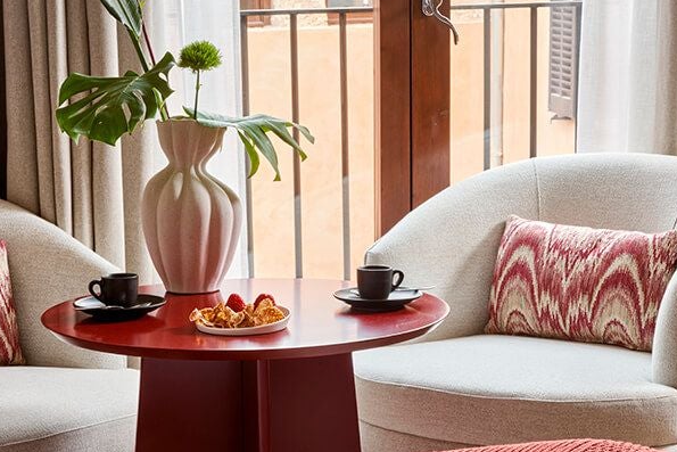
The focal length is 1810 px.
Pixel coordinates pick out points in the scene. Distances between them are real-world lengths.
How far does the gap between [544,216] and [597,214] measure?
0.57 feet

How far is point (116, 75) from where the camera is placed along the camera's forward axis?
497 centimetres

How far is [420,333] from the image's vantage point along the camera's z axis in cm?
338

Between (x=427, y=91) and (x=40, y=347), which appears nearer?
(x=40, y=347)

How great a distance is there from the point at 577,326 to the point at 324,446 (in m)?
1.00

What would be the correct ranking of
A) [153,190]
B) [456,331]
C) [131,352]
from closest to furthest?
[131,352]
[153,190]
[456,331]

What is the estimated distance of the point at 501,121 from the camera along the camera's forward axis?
222 inches

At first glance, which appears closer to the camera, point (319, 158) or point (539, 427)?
point (539, 427)

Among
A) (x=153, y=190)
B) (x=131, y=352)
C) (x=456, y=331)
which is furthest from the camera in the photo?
(x=456, y=331)

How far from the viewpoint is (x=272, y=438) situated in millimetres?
3594

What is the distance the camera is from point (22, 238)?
15.2 ft

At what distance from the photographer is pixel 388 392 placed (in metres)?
3.91

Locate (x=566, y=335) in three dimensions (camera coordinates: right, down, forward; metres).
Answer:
(0.56, 0.27, 4.47)

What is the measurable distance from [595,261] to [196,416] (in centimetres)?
125

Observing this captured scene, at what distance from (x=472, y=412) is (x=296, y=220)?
7.32ft

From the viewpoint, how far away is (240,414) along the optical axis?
3601 mm

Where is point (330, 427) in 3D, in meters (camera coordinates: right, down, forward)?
(-0.02, 0.41, 3.65)

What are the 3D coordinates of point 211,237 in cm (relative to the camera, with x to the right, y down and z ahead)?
(-27, 2, 389)

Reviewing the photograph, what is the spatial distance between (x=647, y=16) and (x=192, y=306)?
189cm

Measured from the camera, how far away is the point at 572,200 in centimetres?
484

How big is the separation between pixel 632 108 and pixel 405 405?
1599 mm

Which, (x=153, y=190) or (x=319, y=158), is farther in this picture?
(x=319, y=158)

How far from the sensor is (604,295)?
14.3ft
